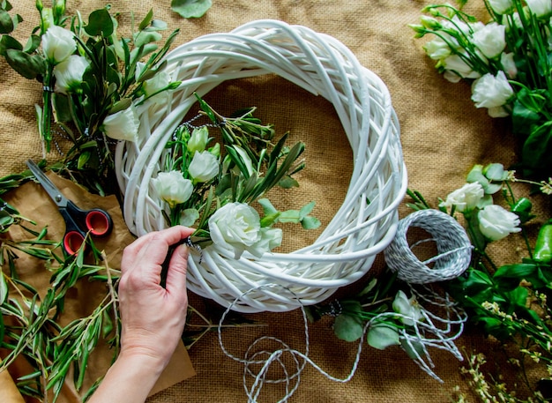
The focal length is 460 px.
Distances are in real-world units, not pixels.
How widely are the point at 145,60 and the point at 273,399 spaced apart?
0.67 m

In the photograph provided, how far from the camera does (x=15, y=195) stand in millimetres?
752

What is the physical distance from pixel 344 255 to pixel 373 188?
0.48 feet

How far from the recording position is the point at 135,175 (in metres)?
0.72

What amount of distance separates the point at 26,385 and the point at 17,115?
1.50 feet

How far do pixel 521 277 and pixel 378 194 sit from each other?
1.06 feet

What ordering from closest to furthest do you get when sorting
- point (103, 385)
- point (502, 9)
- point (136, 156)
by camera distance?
point (103, 385) → point (136, 156) → point (502, 9)

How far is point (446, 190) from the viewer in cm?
91

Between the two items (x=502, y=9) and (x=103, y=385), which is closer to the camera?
(x=103, y=385)

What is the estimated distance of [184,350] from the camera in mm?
780

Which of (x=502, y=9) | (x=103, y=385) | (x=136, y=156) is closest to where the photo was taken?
(x=103, y=385)

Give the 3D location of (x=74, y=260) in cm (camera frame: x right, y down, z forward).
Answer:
(-30, 9, 69)

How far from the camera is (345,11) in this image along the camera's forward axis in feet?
3.06

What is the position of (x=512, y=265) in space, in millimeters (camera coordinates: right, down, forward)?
(436, 119, 846)

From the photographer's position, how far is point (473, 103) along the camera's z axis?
938mm

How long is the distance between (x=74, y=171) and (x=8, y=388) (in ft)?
1.13

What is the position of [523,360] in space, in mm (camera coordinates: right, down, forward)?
(459, 294, 851)

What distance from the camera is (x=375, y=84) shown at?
2.67 feet

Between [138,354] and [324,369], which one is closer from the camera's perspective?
[138,354]

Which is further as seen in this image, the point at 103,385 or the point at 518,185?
the point at 518,185

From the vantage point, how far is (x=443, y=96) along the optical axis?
937mm

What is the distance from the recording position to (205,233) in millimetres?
666

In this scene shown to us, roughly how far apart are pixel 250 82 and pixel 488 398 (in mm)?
733
